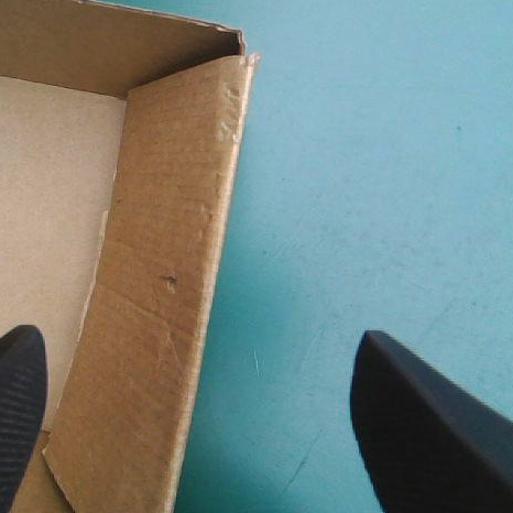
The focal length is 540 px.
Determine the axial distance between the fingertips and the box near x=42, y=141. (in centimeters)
approx. 17.6 centimeters

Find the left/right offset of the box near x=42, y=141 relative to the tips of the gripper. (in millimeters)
80 millimeters left

